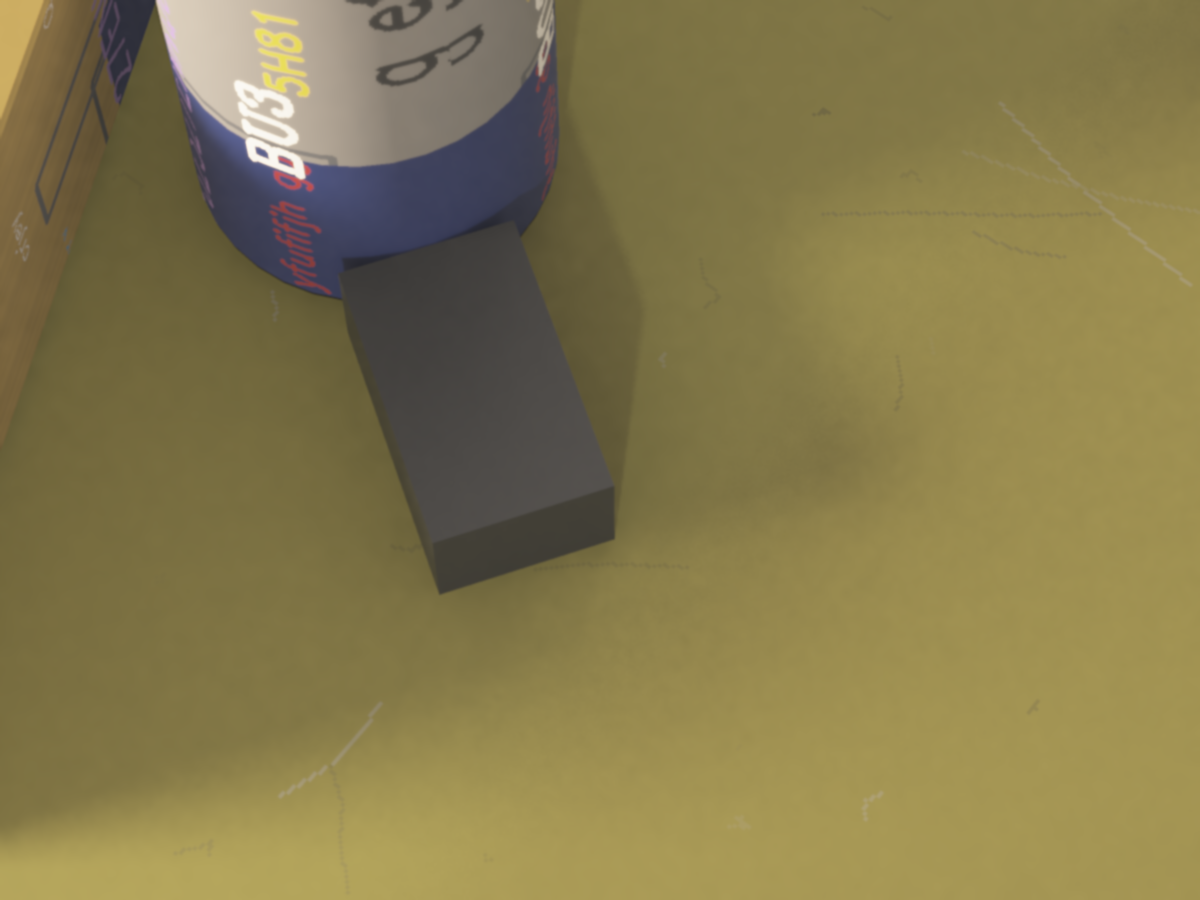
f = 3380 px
**What's the length of the vector from the surface at x=331, y=257 to the block located at x=478, y=407 in meters?**
0.040

**Need depth of the block located at x=478, y=407 from the camera. (in meters)**
0.569

**What's the depth to the surface at x=329, y=898 in meters?**
0.556

**Roughly how far is the surface at x=481, y=361 from the surface at x=713, y=784 in the actual scene in meters?**
0.081

**Say how far the surface at x=680, y=21 is from the surface at x=329, y=898. (in meters)**
0.179

**what is distance between the surface at x=595, y=533 and the surface at x=1198, y=694
(in meters)**
0.106

**Give me the depth of the surface at x=713, y=784. (in meters)**
0.564

**How far from the camera would you say the surface at x=680, y=21 is in meters?**
0.628

